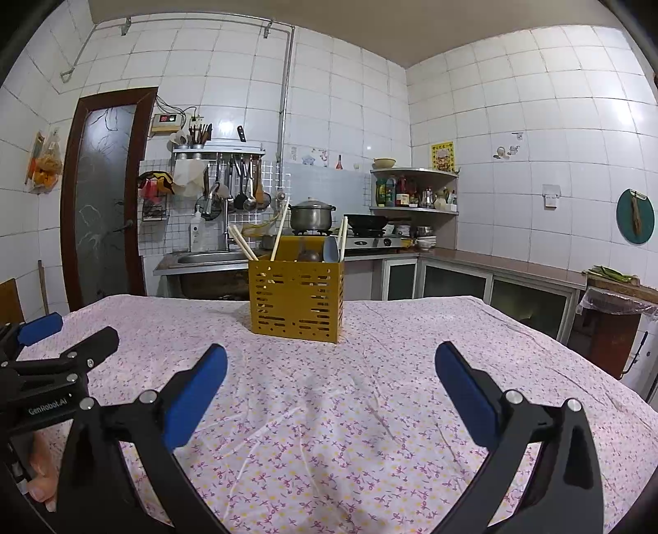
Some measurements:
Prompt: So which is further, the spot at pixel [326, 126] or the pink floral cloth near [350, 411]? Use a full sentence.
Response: Of the spot at pixel [326, 126] and the pink floral cloth near [350, 411], the camera is farther from the spot at pixel [326, 126].

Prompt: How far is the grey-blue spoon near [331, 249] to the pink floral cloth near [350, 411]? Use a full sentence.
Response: distance from the grey-blue spoon near [331, 249] to the pink floral cloth near [350, 411] is roughly 0.27 metres

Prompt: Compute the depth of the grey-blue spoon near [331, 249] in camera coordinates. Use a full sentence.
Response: The camera depth at the grey-blue spoon near [331, 249] is 0.44 metres.

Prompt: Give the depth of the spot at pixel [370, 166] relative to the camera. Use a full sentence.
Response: The camera is separated from the spot at pixel [370, 166] by 2.01 metres.

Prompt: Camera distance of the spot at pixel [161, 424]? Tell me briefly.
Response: The depth of the spot at pixel [161, 424] is 0.05 metres.

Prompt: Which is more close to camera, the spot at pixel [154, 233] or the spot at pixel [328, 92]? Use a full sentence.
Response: Of the spot at pixel [154, 233] and the spot at pixel [328, 92], the shallower in depth is the spot at pixel [154, 233].

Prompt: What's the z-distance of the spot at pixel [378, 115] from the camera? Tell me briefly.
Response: The spot at pixel [378, 115] sits 1.96 metres from the camera.

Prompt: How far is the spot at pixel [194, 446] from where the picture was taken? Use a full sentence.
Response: The spot at pixel [194, 446] lies at roughly 0.16 metres from the camera.

